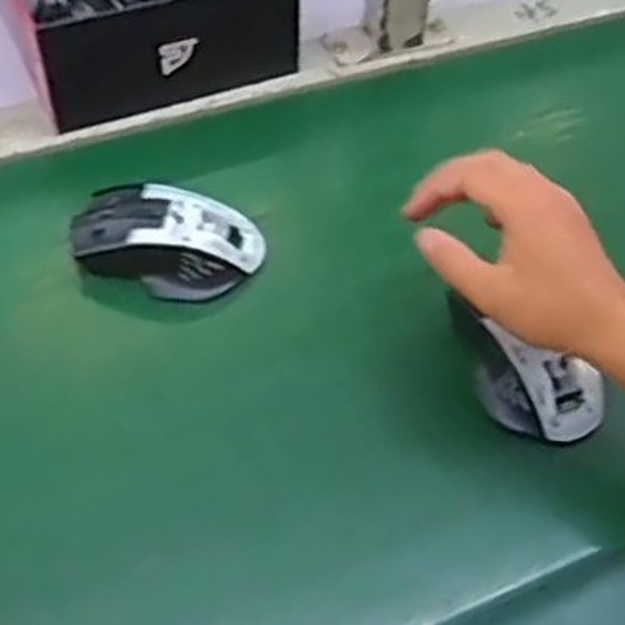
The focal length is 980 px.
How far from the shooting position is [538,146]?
1.038 meters

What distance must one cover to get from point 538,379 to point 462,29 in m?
0.355

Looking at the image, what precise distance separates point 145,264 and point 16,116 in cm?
19.1

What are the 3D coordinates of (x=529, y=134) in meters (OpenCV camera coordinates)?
(0.231, -0.190, 1.030)

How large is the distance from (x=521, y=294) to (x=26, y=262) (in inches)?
12.75

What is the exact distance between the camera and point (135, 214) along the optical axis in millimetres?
602

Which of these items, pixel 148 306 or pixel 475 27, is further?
pixel 475 27

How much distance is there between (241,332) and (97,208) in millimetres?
120

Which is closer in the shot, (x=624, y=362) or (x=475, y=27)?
(x=624, y=362)

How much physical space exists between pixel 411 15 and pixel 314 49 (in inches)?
3.38

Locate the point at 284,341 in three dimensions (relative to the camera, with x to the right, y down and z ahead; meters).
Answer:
(-0.018, 0.019, 0.647)

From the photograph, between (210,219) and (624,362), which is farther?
(210,219)

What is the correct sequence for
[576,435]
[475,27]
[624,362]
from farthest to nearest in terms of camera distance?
[475,27]
[576,435]
[624,362]

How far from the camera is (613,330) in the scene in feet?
1.545

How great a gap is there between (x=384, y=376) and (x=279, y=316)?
79mm

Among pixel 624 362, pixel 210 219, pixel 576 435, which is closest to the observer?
pixel 624 362

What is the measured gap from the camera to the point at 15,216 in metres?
0.640

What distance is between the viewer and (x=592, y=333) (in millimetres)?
474

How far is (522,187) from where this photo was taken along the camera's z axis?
1.645 ft

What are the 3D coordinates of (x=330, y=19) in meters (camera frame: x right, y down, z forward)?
(0.015, -0.246, 0.818)

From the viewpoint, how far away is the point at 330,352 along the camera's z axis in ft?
2.115

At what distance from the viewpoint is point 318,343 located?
645mm

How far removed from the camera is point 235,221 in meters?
0.628
